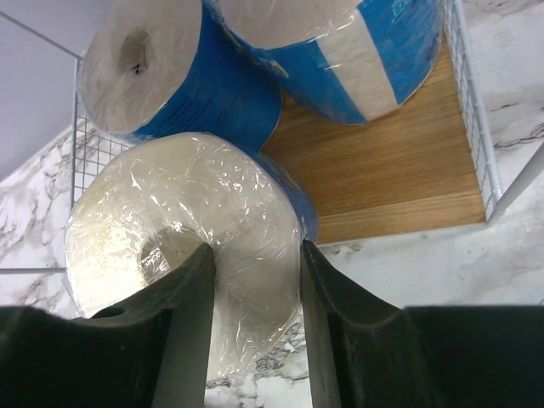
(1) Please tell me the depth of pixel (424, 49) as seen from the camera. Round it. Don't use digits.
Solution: Nineteen centimetres
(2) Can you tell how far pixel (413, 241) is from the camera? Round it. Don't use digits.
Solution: Twenty-three centimetres
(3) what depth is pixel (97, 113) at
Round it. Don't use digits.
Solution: Twenty-one centimetres
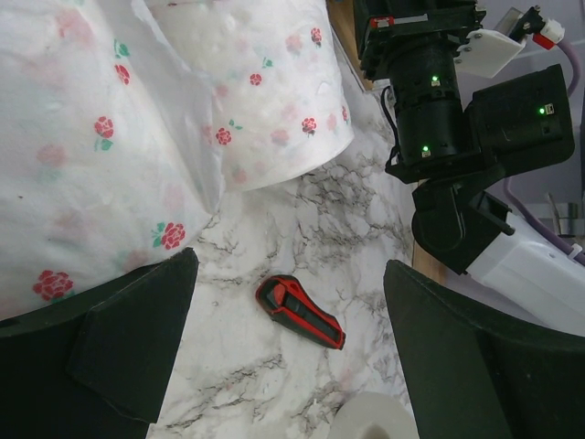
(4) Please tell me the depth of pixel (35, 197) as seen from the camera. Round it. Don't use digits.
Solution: Nine centimetres
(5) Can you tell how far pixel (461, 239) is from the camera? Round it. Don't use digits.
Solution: Twenty-nine centimetres
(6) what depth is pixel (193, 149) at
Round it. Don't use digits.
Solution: Twelve centimetres
